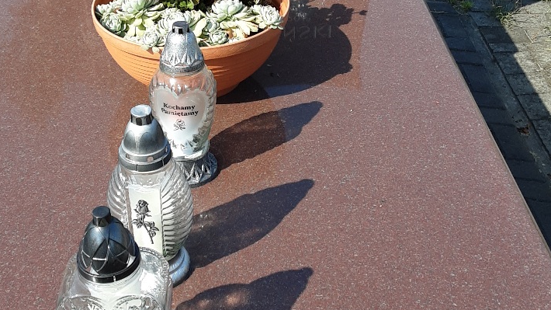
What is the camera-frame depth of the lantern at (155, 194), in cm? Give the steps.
Opposite edges: (141, 104), (176, 284)
Physical span across the line of sight ≈ 24.8 cm
Apparent span = √((176 − 141)² + (284 − 104)²) = 183 px
Focal length ≈ 820 px
Distance from the camera = focal length × physical span ÷ apparent span = 820 × 24.8 ÷ 183 = 111.1 cm
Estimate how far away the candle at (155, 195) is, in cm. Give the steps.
Opposite edges: (139, 105), (175, 285)
Physical span across the line of sight ≈ 24.9 cm
Apparent span = √((175 − 139)² + (285 − 105)²) = 184 px
Distance from the camera = focal length × physical span ÷ apparent span = 820 × 24.9 ÷ 184 = 111.0 cm
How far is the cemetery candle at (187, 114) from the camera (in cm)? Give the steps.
Opposite edges: (186, 21), (190, 185)
Physical span across the line of sight ≈ 25.7 cm
Apparent span = √((190 − 186)² + (185 − 21)²) = 164 px
Distance from the camera = focal length × physical span ÷ apparent span = 820 × 25.7 ÷ 164 = 128.5 cm
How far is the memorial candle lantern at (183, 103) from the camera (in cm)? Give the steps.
Opposite edges: (186, 21), (189, 184)
Physical span across the line of sight ≈ 25.5 cm
Apparent span = √((189 − 186)² + (184 − 21)²) = 163 px
Distance from the camera = focal length × physical span ÷ apparent span = 820 × 25.5 ÷ 163 = 128.3 cm
